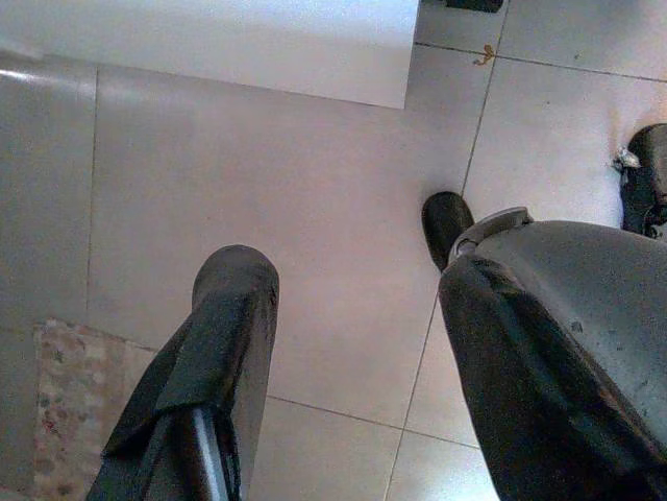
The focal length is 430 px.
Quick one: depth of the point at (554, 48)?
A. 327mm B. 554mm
B
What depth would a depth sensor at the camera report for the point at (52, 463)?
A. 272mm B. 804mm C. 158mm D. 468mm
B
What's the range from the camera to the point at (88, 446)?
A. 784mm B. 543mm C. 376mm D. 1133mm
A
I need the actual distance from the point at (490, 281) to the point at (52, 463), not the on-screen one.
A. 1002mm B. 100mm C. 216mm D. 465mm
A
